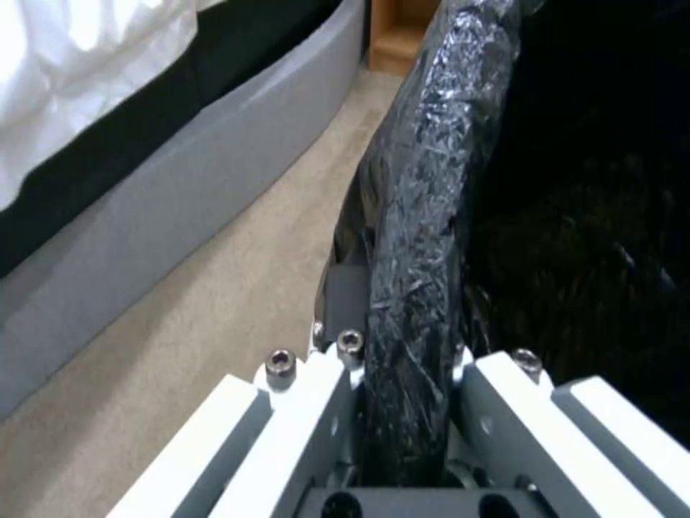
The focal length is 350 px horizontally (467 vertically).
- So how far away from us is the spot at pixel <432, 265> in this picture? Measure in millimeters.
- ~89 millimeters
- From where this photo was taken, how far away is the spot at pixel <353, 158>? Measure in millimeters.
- ~896 millimeters
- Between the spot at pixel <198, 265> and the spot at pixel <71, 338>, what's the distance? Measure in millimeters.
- ~217 millimeters
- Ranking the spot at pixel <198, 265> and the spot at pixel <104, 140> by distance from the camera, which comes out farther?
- the spot at pixel <198, 265>
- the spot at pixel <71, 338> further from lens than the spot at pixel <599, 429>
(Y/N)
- Y
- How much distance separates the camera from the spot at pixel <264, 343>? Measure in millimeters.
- ~591 millimeters
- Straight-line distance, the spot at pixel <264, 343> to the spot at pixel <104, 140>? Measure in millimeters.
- ~324 millimeters
